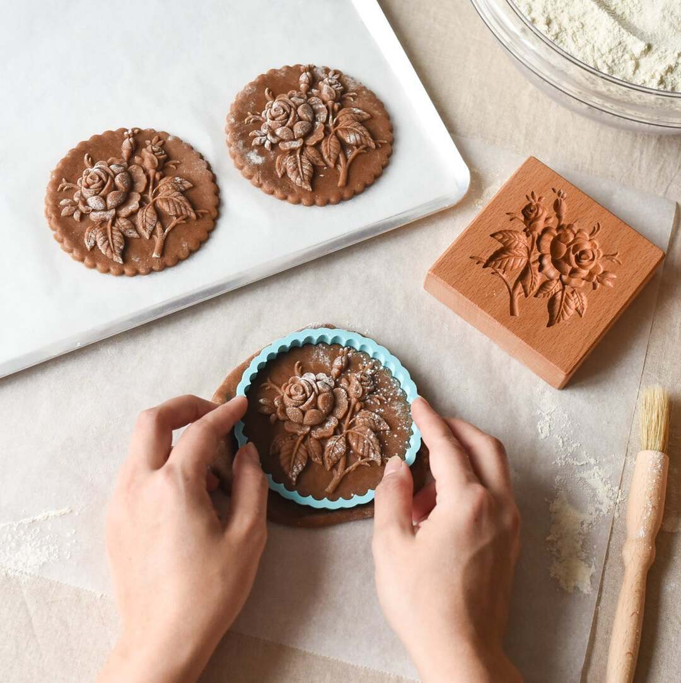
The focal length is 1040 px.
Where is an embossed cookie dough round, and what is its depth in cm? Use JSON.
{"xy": [131, 200], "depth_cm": 58.6}
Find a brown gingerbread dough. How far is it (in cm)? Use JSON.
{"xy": [280, 502], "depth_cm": 55.7}
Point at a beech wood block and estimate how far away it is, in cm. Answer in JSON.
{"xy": [543, 271], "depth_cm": 57.9}
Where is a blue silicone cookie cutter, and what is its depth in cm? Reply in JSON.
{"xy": [343, 342], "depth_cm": 57.5}
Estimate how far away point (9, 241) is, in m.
0.587
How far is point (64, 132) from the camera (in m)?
0.606
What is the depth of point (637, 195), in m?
0.621
